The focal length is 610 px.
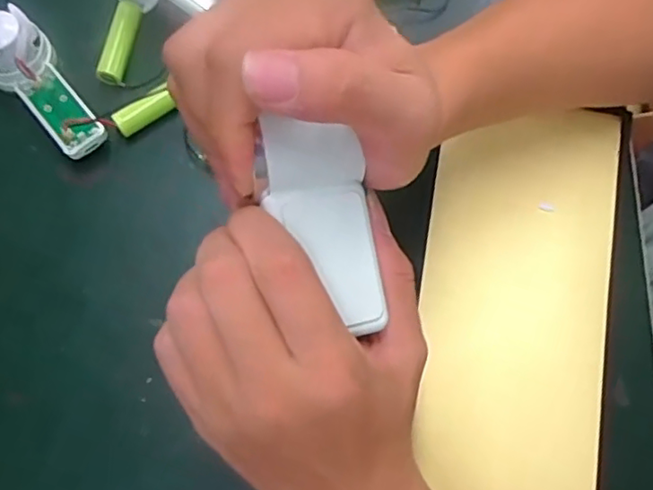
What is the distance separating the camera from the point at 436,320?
0.33m

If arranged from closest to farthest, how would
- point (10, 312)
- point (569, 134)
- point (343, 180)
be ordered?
point (343, 180), point (10, 312), point (569, 134)

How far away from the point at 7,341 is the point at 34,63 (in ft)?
0.50

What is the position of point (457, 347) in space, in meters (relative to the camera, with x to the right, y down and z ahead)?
(0.072, 0.057, 0.332)

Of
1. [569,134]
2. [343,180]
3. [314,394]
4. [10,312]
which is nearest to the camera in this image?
[314,394]

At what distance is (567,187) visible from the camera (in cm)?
34.5

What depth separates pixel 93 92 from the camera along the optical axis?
1.160 feet

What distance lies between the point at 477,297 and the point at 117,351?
197 millimetres

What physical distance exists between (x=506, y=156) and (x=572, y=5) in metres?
0.09

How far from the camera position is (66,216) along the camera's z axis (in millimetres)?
332

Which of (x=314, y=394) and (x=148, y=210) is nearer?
(x=314, y=394)

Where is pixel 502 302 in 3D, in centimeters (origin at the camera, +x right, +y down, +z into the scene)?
(9.8, 3.2, 33.7)

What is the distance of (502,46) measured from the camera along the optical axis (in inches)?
10.56

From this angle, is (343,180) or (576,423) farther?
(576,423)

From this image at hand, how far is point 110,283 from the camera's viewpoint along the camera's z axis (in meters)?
0.33

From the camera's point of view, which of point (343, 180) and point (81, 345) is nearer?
point (343, 180)

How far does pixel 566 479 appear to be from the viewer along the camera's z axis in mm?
314

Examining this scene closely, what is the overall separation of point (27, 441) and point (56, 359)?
0.139 feet

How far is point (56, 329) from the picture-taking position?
31.7 centimetres

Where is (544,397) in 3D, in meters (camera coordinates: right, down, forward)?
(0.119, 0.083, 0.328)

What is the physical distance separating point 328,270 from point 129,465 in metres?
0.16

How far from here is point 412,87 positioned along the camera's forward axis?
0.657 feet
